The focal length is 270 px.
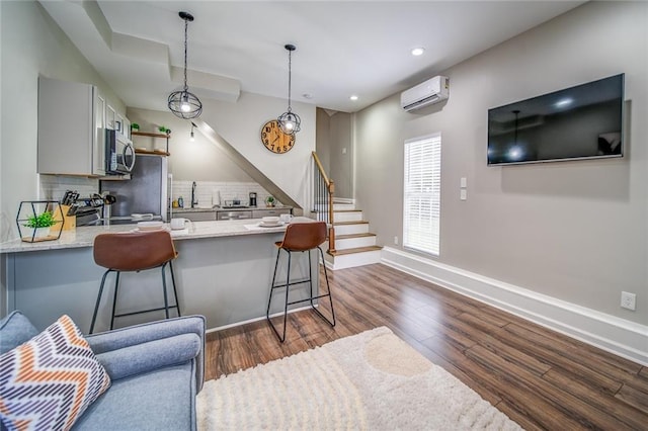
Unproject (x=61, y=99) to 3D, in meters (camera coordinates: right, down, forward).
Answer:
(-2.18, -0.96, 2.23)

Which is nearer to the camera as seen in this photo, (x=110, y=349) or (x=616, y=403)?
(x=110, y=349)

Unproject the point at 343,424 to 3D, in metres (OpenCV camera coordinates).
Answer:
(0.11, 1.15, 1.49)

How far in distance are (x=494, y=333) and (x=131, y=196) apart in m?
4.85

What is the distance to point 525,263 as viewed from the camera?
2824mm

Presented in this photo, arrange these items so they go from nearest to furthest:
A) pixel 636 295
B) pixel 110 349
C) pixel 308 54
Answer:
pixel 110 349 < pixel 636 295 < pixel 308 54

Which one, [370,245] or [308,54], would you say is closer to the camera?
[308,54]

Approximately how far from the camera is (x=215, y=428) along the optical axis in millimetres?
1438

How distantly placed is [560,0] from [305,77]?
2.81 metres

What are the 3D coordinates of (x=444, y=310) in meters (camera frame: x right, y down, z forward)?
(1.31, 1.03, 2.92)

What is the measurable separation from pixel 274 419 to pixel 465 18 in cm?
359

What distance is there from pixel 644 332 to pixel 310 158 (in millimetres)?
4579

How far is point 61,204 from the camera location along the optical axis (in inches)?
81.0

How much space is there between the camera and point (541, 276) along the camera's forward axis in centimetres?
270

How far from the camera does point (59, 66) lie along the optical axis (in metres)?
2.42

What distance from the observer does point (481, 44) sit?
300 cm

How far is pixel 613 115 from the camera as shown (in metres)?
2.13

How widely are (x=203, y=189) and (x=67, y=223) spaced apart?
3.19 m

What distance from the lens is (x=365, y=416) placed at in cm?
154

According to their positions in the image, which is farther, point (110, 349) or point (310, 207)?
point (310, 207)

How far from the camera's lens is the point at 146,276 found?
84.7 inches

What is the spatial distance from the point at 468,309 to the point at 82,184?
4515mm

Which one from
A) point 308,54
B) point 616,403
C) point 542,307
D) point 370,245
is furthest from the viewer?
point 370,245
